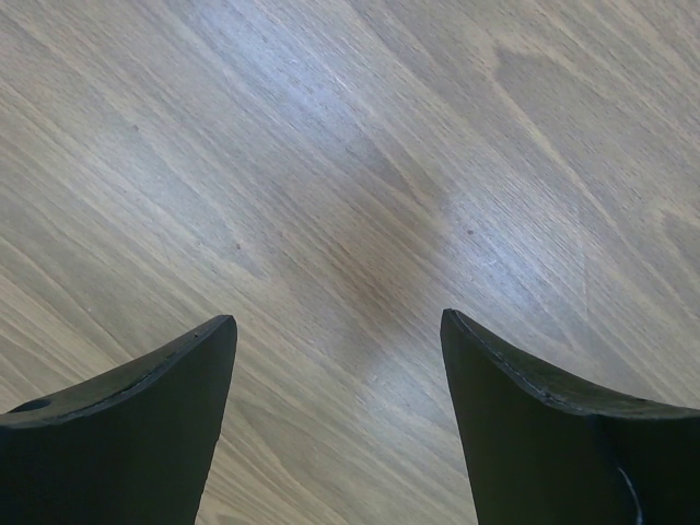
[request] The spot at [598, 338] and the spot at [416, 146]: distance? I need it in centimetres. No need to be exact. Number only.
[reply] 13
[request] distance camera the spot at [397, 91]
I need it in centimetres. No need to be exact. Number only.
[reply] 19
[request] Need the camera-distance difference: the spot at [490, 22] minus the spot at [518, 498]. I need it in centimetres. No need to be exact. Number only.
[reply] 10
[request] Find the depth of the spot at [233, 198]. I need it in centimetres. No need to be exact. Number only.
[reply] 21
